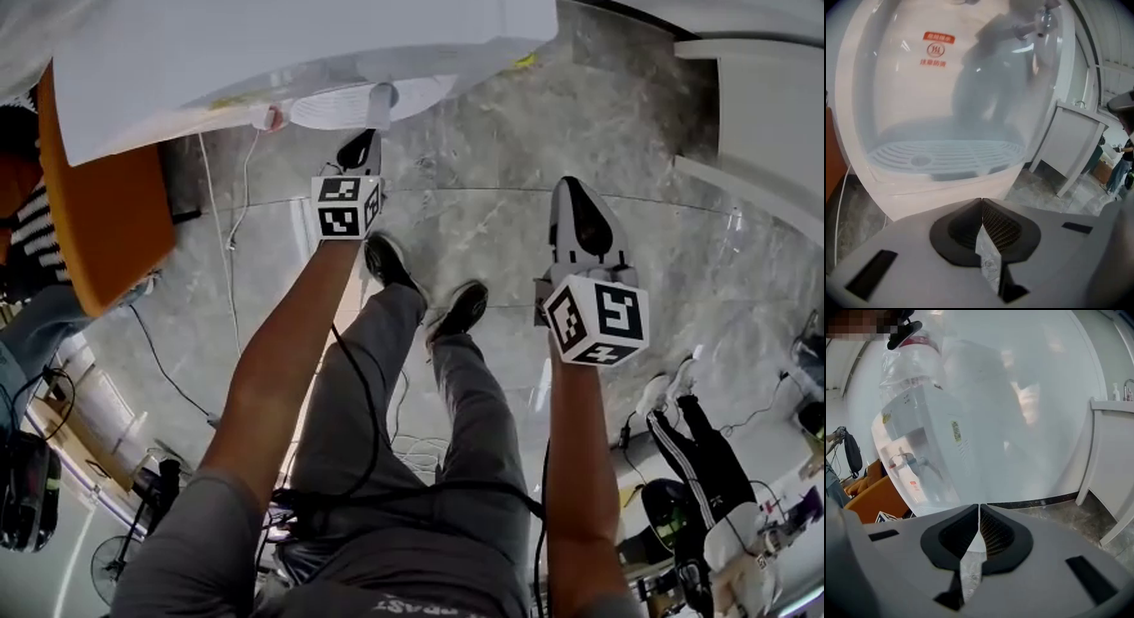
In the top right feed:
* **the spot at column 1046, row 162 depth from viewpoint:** 78.7cm
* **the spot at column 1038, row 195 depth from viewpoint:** 65.1cm
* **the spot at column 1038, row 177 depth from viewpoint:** 85.2cm
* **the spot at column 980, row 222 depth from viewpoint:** 9.6cm
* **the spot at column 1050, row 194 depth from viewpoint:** 67.9cm
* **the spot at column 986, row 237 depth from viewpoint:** 42.9cm
